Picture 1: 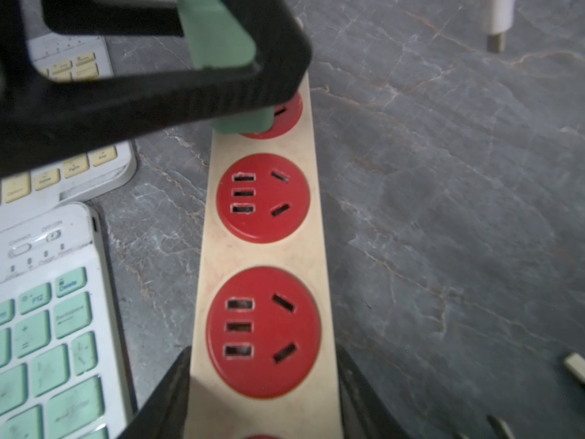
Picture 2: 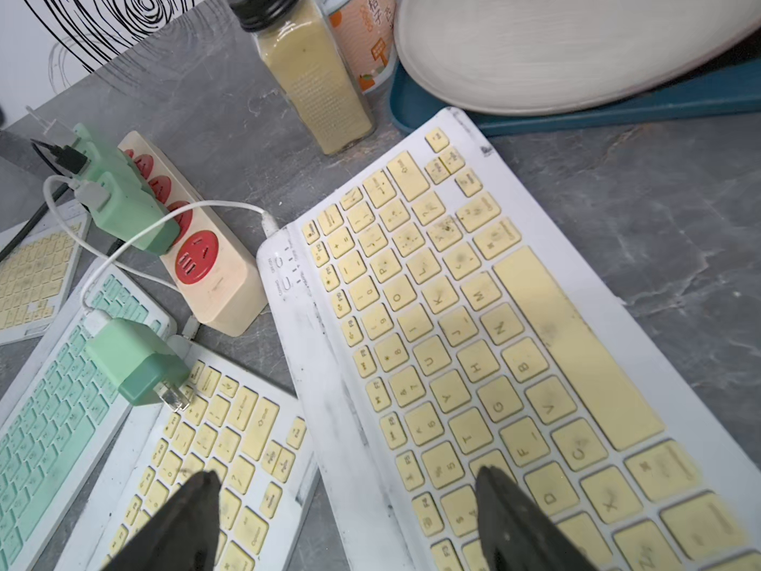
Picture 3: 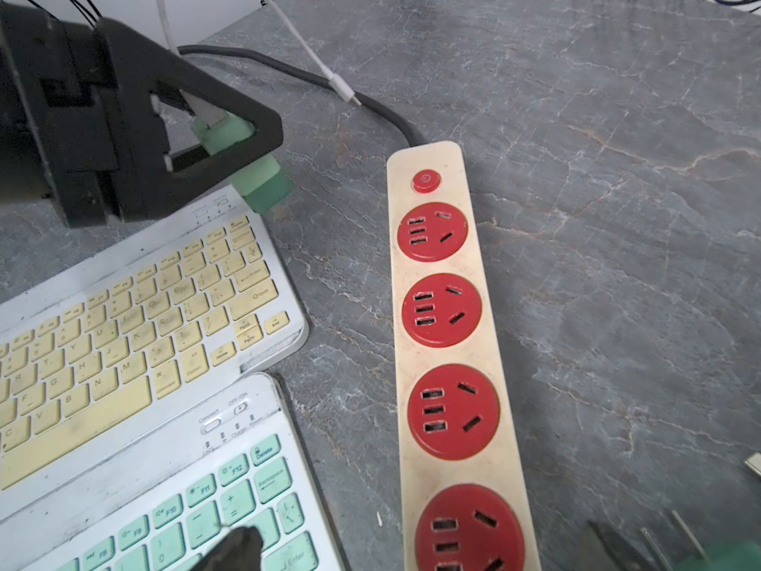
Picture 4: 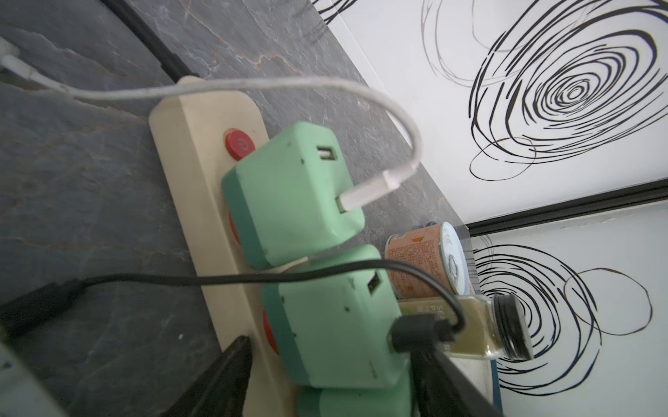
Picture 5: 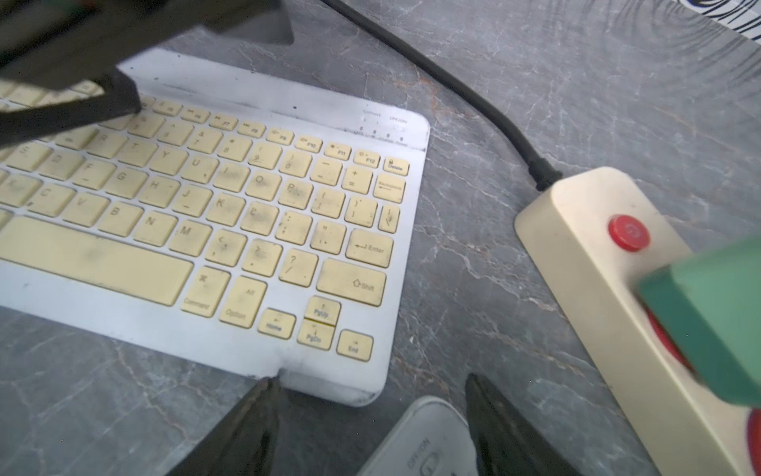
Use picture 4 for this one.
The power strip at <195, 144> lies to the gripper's left.
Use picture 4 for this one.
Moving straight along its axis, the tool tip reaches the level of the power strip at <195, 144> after three centimetres.
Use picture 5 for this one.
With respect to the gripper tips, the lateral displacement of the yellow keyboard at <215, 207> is eight centimetres to the left.
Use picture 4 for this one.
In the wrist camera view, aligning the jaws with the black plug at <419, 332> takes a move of three centimetres to the right and two centimetres up.
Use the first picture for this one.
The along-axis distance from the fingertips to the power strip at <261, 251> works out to one centimetre.
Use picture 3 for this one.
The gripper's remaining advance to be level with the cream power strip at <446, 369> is seven centimetres.
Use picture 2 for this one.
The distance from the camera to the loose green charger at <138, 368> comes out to twenty centimetres.
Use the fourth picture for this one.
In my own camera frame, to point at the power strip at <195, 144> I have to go up.
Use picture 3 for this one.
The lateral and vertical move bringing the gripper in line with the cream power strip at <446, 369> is one centimetre to the right and zero centimetres up.
